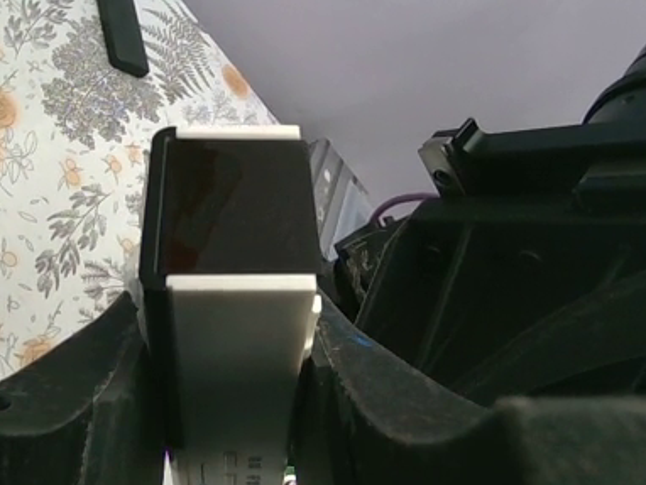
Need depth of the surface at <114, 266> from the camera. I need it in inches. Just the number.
17.1
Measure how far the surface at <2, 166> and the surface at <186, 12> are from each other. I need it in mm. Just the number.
352
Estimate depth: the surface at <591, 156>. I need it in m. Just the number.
0.166
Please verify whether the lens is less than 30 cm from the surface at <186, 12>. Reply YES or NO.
NO
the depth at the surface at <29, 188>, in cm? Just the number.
40.0
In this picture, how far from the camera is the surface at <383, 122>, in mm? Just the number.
789
